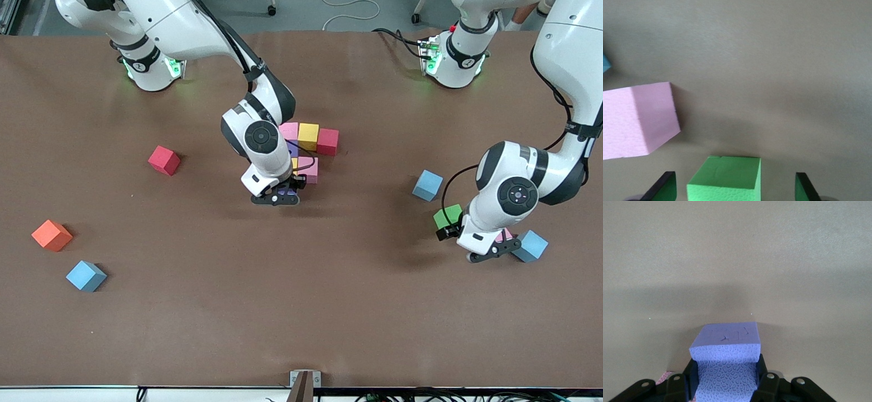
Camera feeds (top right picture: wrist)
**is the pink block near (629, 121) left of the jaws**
yes

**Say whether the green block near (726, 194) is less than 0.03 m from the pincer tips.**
yes

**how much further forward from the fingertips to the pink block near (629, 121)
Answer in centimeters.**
0.8 cm

